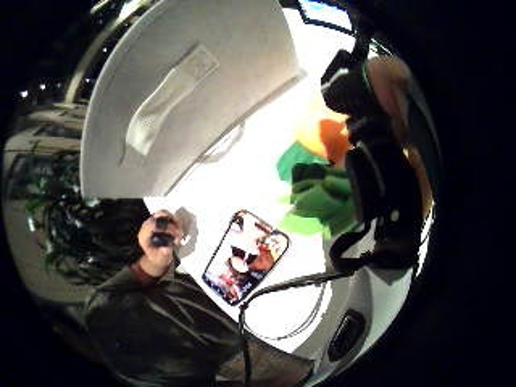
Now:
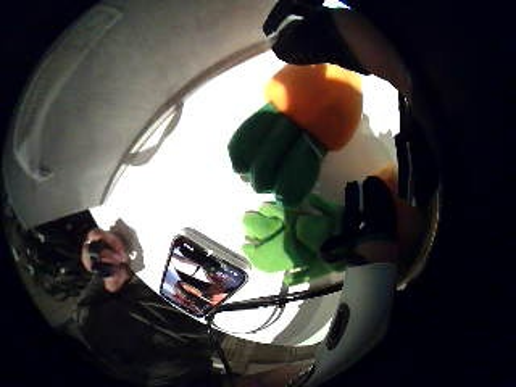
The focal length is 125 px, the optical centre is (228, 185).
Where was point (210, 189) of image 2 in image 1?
[264, 177]
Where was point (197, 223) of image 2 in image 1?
[253, 202]
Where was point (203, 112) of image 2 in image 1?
[259, 128]
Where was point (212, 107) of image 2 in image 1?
[264, 125]
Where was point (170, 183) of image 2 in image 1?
[234, 174]
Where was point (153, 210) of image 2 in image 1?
[218, 196]
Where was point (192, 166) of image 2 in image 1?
[252, 163]
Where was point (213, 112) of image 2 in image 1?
[265, 128]
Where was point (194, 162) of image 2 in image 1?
[253, 159]
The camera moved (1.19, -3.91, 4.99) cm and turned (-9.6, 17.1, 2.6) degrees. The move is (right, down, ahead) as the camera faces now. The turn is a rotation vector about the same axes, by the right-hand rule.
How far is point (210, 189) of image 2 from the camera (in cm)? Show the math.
Match in image 1: (264, 177)
Lens distortion: small
With the camera's turn undone = (264, 177) rotated by (9.6, -17.1, -2.6) degrees = (225, 155)
Parallax in y = 155 - 189 = -34 px
Pixels from centre = 155 - 185 = -30 px
Depth = (focal length · move down - pixels from centre · move ahead) / parallax = (125 · (-3.91) - (-30) · 4.99) / (-34) = (-488.75 - (-149.7)) / (-34) = -339.05 / (-34) = 10.0 cm
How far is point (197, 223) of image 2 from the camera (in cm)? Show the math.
Match in image 1: (253, 202)
Lens distortion: small
With the camera's turn undone = (253, 202) rotated by (9.6, -17.1, -2.6) degrees = (215, 180)
Parallax in y = 180 - 223 = -43 px
Pixels from centre = 180 - 185 = -5 px
Depth = (focal length · move down - pixels from centre · move ahead) / parallax = (125 · (-3.91) - (-5) · 4.99) / (-43) = (-488.75 - (-24.95)) / (-43) = -463.8 / (-43) = 10.8 cm
